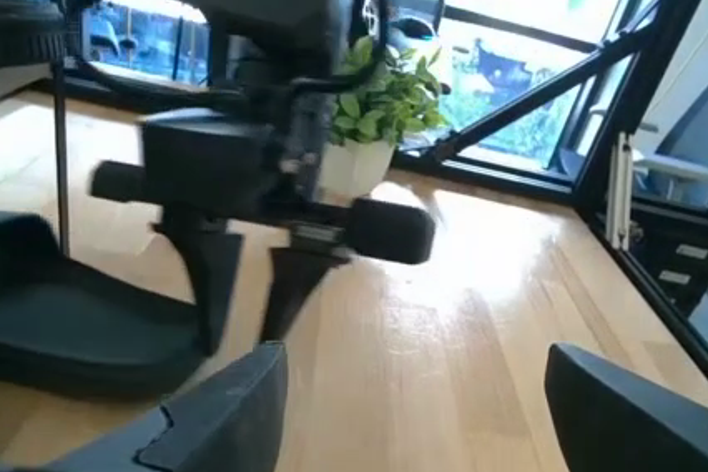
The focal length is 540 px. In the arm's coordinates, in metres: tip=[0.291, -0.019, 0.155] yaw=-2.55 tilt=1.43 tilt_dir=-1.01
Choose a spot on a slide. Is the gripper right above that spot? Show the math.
Slide: at (12, 308)
Where the gripper would land: below the image
Offset right in the image ≈ -0.185 m
Offset up in the image ≈ 0.171 m
Image right, in the arm's axes = (cos(yaw), sin(yaw)) = (cos(-2.55), sin(-2.55)) = (-0.830, -0.558)
Image up, in the arm's axes = (-sin(yaw), cos(yaw)) = (0.558, -0.830)
Move = offset right * image right + offset up * image up = -0.185 * (-0.830, -0.558) + 0.171 * (0.558, -0.830) = (0.249, -0.039) m
New position = tip + move = (0.291, -0.019) + (0.249, -0.039) = (0.540, -0.058) m
Distance to move = sqrt(0.249^2 + (-0.039)^2) = 0.252 m
Lined up (within 0.02 m)? 0.252 >= 0.02, so no
